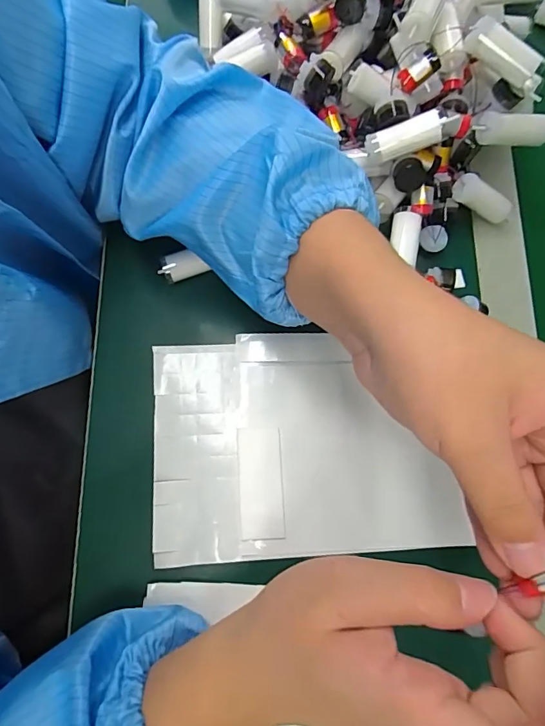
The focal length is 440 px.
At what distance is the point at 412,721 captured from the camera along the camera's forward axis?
15.0 centimetres

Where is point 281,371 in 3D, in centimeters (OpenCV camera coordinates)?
(0.6, 0.6, 32.6)

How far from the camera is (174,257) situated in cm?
32.6

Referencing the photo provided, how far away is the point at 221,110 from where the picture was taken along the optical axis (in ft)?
0.840

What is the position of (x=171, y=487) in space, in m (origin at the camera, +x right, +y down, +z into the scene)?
(-0.069, 0.086, 0.303)

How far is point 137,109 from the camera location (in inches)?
9.85

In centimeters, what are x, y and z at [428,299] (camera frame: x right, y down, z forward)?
(6.7, -2.7, 18.9)

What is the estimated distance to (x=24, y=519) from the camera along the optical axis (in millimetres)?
304

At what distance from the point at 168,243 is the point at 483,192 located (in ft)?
0.779

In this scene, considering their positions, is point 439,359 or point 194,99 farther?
point 194,99

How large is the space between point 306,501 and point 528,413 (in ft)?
0.553

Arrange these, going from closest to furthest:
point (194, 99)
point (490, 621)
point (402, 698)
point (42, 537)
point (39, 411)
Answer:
point (402, 698) < point (490, 621) < point (194, 99) < point (39, 411) < point (42, 537)

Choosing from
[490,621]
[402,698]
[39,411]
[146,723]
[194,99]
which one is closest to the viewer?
[402,698]

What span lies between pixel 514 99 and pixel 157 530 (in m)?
0.387

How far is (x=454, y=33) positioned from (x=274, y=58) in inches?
5.03

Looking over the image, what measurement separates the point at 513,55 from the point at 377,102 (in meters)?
0.088

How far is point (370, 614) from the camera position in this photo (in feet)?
0.589

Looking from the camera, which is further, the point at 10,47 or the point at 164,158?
the point at 164,158

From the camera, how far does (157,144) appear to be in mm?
256

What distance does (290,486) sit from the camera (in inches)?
12.20

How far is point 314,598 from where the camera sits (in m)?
0.187

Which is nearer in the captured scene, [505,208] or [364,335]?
[364,335]

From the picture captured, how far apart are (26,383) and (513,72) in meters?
0.370
